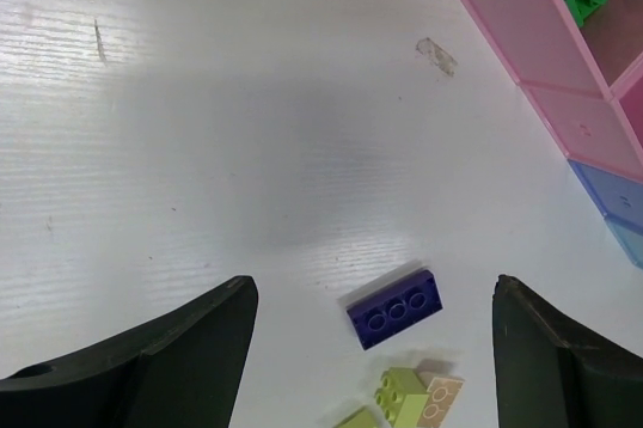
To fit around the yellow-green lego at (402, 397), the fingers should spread 37 mm.
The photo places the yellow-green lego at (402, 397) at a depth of 330 mm.
